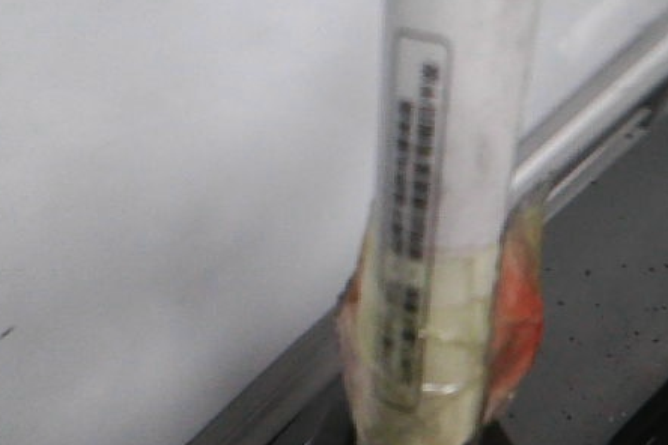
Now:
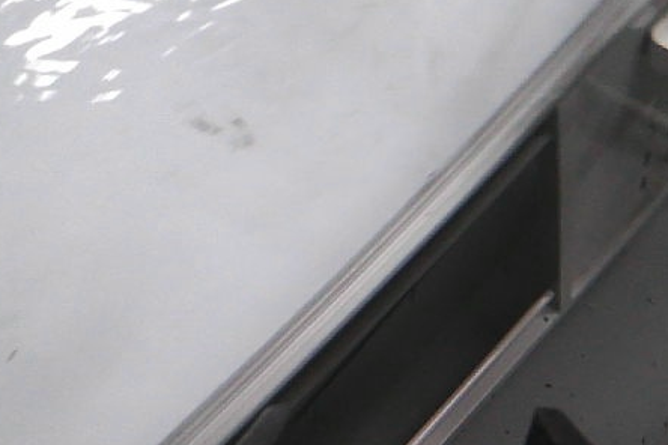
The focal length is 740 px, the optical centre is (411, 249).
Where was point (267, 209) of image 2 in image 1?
hidden
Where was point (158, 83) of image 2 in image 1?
out of view
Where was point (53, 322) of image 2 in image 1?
[81, 276]
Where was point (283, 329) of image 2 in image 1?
hidden
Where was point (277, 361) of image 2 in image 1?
hidden
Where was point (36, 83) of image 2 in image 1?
out of view
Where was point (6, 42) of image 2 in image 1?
out of view
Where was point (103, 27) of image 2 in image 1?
out of view
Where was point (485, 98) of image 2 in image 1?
out of view
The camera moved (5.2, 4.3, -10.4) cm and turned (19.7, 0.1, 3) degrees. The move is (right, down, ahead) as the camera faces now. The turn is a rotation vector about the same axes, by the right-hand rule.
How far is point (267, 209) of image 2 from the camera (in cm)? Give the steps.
Same point in image 1: hidden, so can't triangulate
Depth ≈ 29.9 cm
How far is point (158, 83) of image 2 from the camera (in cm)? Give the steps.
Same point in image 1: out of view, so can't triangulate
Depth ≈ 26.9 cm
